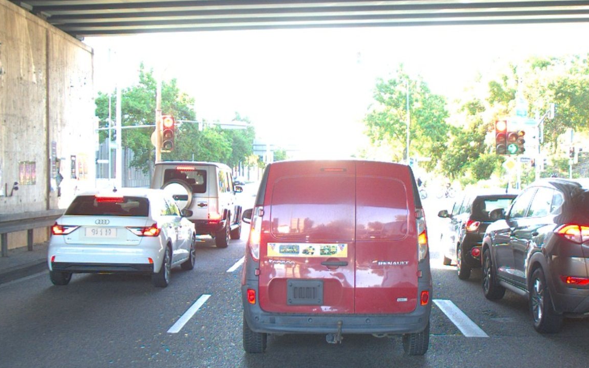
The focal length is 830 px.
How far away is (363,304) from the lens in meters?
7.20

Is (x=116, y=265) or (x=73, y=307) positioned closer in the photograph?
(x=73, y=307)

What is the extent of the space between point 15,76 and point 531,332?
1201 centimetres

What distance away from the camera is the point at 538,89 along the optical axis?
235 ft

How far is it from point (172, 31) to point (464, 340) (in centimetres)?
1528

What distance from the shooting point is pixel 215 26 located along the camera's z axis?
20698 millimetres

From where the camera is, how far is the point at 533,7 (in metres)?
18.3

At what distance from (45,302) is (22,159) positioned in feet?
23.3

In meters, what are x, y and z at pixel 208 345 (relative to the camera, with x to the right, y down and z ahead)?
(-0.84, 1.51, 8.17)

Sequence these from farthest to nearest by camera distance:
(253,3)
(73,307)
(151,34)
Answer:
(151,34) → (253,3) → (73,307)

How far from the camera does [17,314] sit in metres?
10.0

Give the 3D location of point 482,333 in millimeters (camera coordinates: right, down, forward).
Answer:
(2028, 1536, 8845)

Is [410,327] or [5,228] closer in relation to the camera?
[410,327]

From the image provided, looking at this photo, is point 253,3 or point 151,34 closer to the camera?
point 253,3

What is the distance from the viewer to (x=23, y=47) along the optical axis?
685 inches

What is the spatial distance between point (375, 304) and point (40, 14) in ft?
47.4

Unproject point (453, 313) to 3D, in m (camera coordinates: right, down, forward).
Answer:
(1.97, 1.53, 10.16)

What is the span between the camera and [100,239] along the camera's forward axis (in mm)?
12070

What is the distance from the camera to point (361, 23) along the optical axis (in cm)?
2025

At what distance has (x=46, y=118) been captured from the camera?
743 inches

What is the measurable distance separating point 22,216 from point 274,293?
351 inches

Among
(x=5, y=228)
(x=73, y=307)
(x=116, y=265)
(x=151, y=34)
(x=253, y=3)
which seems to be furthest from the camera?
(x=151, y=34)

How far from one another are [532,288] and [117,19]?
13307 millimetres
